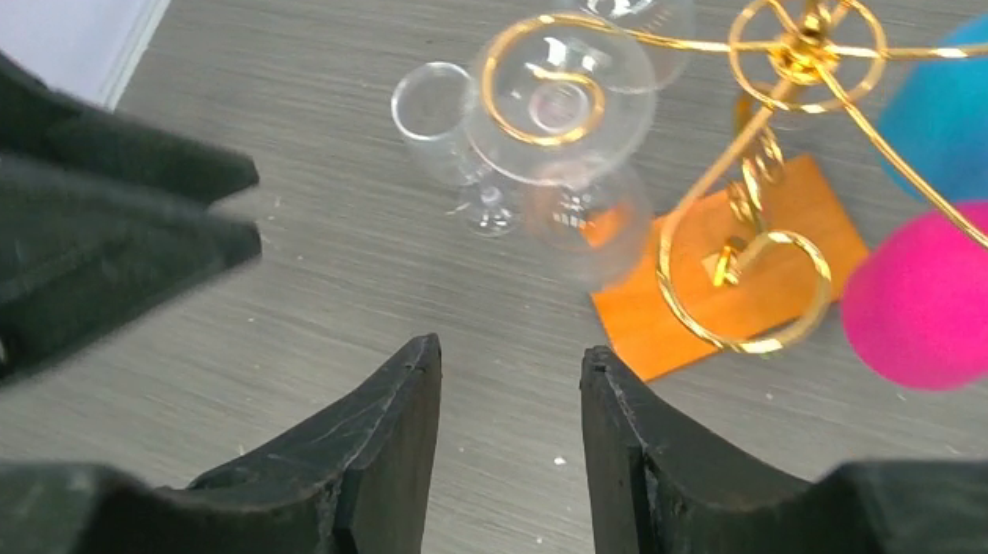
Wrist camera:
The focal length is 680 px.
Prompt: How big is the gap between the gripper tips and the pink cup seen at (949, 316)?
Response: 9.0 inches.

